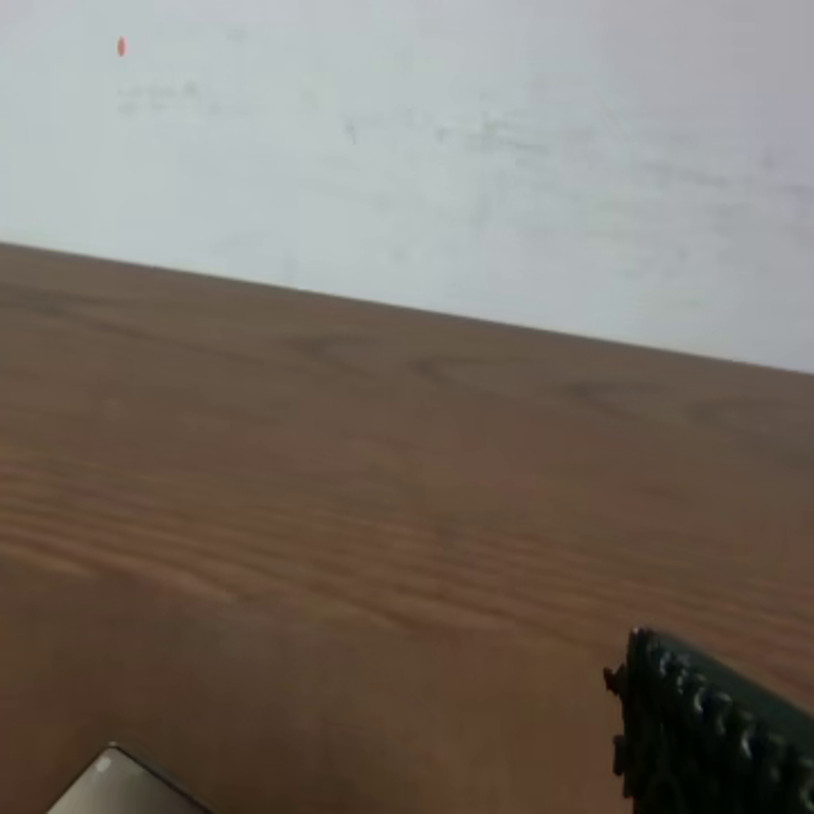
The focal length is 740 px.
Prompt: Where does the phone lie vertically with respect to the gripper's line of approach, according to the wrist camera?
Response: down by 142 mm

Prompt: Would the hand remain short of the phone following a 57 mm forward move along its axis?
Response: yes

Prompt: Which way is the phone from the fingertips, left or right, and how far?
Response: left by 57 mm

